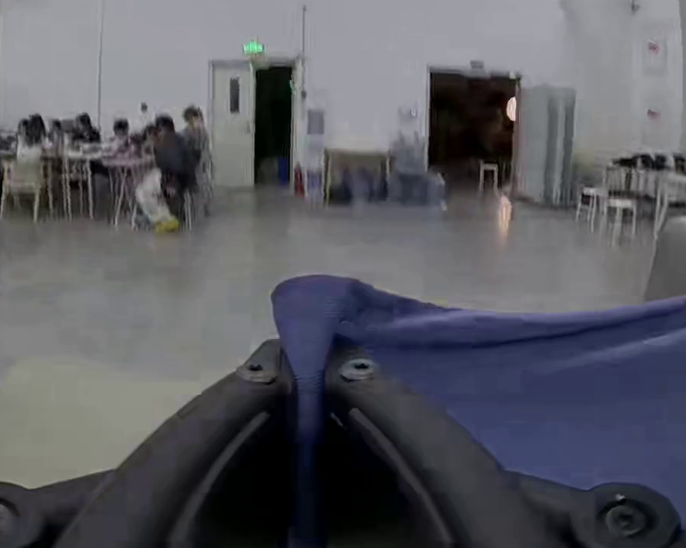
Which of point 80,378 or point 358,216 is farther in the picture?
point 358,216

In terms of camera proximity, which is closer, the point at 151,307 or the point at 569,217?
the point at 151,307

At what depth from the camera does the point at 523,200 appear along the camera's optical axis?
22.365ft

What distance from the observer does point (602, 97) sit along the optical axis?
669.4 centimetres

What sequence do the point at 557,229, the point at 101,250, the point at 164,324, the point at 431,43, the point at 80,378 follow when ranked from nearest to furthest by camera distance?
the point at 80,378 < the point at 164,324 < the point at 101,250 < the point at 557,229 < the point at 431,43

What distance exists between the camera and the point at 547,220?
219.89 inches

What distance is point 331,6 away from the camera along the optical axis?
589.4 cm

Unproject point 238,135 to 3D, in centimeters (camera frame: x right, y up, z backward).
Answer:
(-167.8, 219.1, -663.5)

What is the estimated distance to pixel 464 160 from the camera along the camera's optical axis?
7388mm

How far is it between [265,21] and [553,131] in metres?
4.77

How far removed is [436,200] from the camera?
623.8cm

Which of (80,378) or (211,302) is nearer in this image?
(80,378)

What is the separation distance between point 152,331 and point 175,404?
146.4cm

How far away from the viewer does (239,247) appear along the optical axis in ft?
13.84

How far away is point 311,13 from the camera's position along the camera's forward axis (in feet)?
19.40

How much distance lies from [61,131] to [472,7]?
6.78 m

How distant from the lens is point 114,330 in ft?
7.87

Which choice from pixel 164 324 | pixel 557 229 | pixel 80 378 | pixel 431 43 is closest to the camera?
pixel 80 378

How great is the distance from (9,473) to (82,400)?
0.34m

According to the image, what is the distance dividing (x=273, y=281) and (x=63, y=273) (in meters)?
1.70

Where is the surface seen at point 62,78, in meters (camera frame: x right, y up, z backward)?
(-4.867, 3.129, -5.944)

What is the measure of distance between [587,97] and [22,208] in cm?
905.1

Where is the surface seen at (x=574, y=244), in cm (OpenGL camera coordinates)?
(259.1, 19.1, -453.7)
